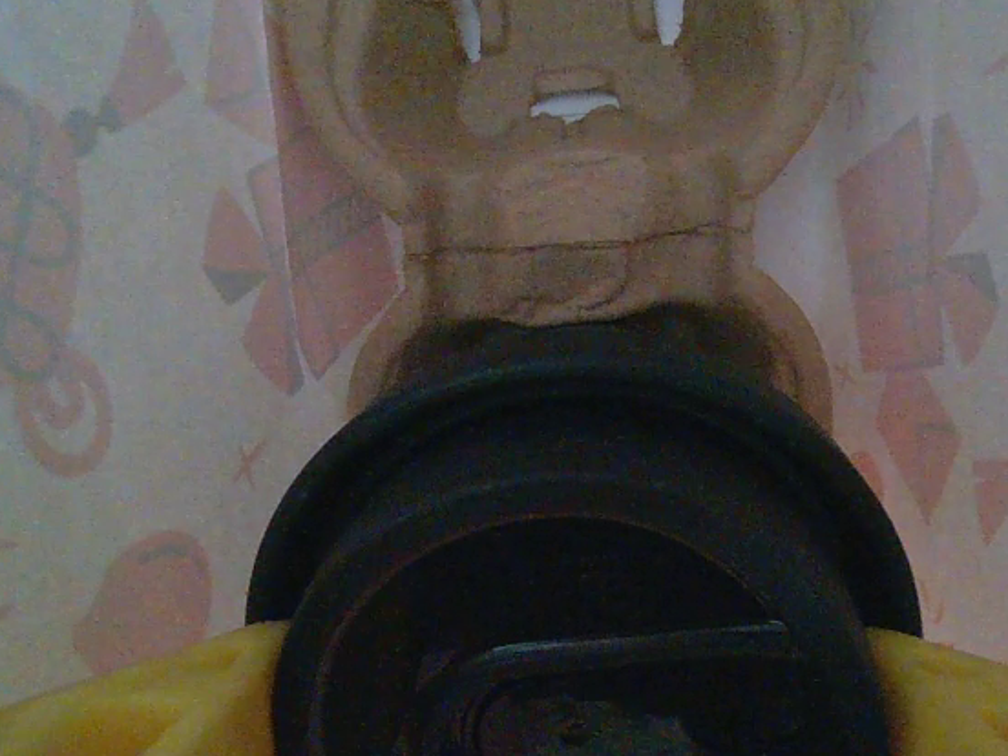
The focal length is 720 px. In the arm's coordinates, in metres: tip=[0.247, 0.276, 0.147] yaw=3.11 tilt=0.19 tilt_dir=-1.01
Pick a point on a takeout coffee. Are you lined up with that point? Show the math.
Takeout coffee: pixel (583, 658)
Going straight down, the gripper lands at: (583, 664)
Error right in the image ≈ 0.001 m
Error up in the image ≈ 0.007 m
Image right, in the arm's axes = (cos(yaw), sin(yaw)) = (cos(3.11), sin(3.11)) = (-1.000, 0.032)
Image up, in the arm's axes = (-sin(yaw), cos(yaw)) = (-0.032, -1.000)
Move = error right × image right + error up × image up = 0.001 × (-1.000, 0.032) + 0.007 × (-0.032, -1.000) = (-0.001, -0.007) m
Goal = tip + move = (0.247, 0.276) + (-0.001, -0.007) = (0.246, 0.269) m
Length of the move = √((-0.001)² + (-0.007)²) = 0.007 m
Lined up (within 0.02 m)? 0.007 < 0.02, so yes
